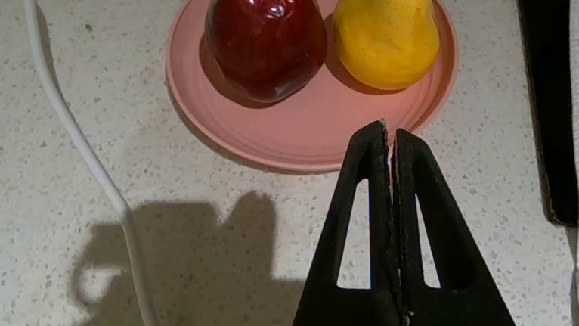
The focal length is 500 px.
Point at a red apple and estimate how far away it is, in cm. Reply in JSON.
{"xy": [265, 25], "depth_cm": 27.2}
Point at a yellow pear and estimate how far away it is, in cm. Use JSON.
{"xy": [386, 32], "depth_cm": 29.3}
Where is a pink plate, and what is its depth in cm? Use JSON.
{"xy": [289, 135], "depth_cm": 32.3}
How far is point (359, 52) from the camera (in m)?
0.307
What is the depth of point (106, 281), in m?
0.277
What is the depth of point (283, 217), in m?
0.301
